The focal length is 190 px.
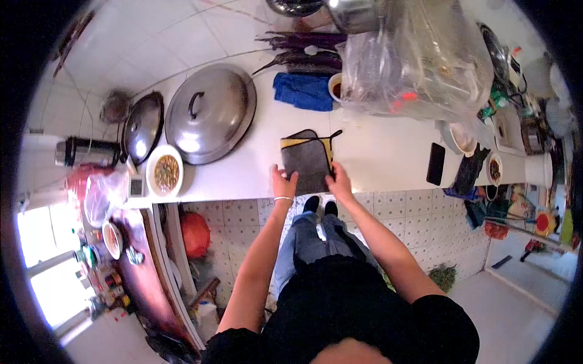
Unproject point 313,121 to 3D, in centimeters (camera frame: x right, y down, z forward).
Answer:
(3.8, -23.8, 59.9)

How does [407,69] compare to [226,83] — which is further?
[226,83]

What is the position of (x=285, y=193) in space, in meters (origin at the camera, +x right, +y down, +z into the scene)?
(-0.045, 0.005, 0.516)

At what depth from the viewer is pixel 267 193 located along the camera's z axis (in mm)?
634

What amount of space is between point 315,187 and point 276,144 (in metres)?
0.194

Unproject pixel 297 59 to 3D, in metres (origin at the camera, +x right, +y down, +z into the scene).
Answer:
(-0.015, -0.427, 0.494)

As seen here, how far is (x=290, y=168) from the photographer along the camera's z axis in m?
0.589

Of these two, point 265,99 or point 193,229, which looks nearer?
point 265,99

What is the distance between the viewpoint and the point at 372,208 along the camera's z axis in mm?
1375

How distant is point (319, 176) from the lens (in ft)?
1.943

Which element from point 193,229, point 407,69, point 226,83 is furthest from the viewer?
point 193,229

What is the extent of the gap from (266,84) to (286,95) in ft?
0.289

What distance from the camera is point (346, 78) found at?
1.511 ft

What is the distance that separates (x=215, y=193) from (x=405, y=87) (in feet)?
2.203

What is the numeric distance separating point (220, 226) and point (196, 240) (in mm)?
238

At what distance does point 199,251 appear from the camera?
1234 millimetres

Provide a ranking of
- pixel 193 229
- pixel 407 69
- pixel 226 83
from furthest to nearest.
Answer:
pixel 193 229 → pixel 226 83 → pixel 407 69

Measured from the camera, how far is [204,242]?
1.294 m

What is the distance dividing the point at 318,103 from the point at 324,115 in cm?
4.9

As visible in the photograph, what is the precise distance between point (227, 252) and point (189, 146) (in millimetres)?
1068

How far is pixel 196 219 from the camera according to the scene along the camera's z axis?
1.287 meters

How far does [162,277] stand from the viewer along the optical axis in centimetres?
71.1
